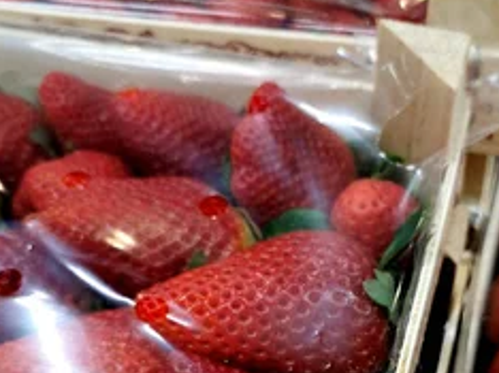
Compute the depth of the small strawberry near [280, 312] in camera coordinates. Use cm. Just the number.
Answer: 31.2
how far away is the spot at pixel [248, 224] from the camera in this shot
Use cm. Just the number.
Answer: 34.6
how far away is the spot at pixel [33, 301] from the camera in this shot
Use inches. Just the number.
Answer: 12.9
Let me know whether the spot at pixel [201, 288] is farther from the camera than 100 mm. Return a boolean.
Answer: True
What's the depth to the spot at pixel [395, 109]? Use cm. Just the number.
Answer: 37.0
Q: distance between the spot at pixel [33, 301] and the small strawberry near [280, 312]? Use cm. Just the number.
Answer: 5.7
